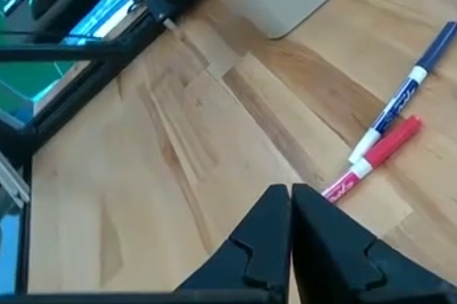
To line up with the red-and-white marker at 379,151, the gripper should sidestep right.
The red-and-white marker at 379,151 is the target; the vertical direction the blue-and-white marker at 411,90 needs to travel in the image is down.
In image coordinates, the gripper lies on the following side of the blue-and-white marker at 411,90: left.
